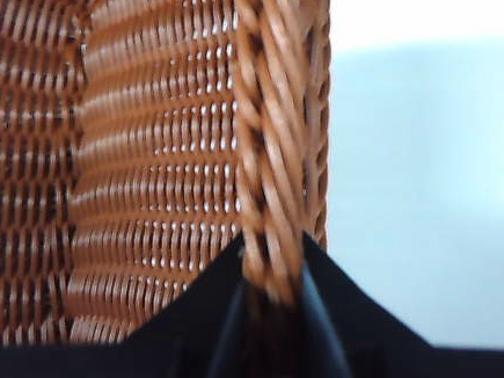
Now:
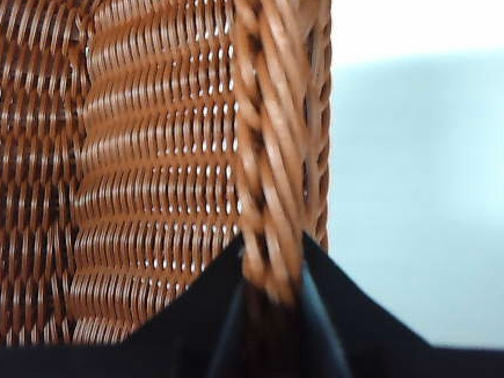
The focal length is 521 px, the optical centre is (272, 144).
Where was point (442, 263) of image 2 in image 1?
[434, 290]
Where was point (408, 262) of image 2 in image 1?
[398, 287]
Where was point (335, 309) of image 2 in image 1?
on the gripper
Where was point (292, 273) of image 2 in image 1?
on the gripper
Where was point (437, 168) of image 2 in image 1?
[431, 185]
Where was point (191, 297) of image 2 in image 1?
on the gripper
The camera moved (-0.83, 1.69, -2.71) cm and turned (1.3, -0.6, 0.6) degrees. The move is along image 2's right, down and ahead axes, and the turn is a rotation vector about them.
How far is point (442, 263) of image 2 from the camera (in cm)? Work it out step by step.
In image 1: (434, 290)
Lens distortion: small
With the camera's turn undone = (434, 290) rotated by (-1.3, 0.6, -0.6) degrees = (443, 302)
Disparity in y = 302 - 263 = 39 px
Pixels from centre = 302 - 144 = 158 px
Depth = (focal length * move down - pixels from centre * move ahead) / disparity = (521 * 1.69 - 158 * (-2.71)) / 39 = (880.49 - (-428.18)) / 39 = 1308.67 / 39 = 33.6 cm
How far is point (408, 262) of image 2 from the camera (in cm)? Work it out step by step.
In image 1: (398, 287)
Lens distortion: small
With the camera's turn undone = (398, 287) rotated by (-1.3, 0.6, -0.6) degrees = (406, 299)
Disparity in y = 299 - 262 = 37 px
Pixels from centre = 299 - 144 = 155 px
Depth = (focal length * move down - pixels from centre * move ahead) / disparity = (521 * 1.69 - 155 * (-2.71)) / 37 = (880.49 - (-420.05)) / 37 = 1300.54 / 37 = 35.1 cm
